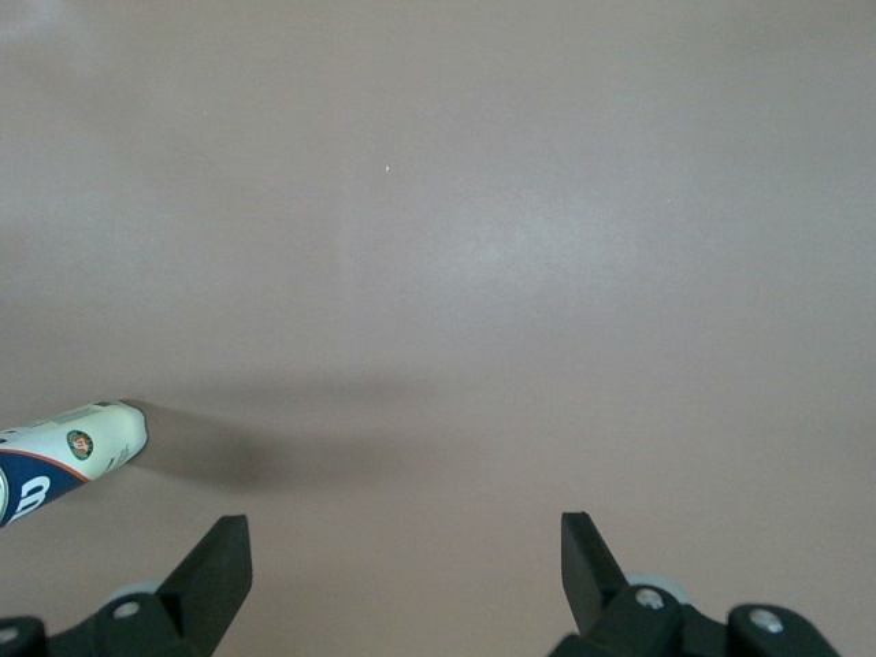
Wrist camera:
1. In which lateral direction, left or right, does the can sit relative to the gripper?
Left
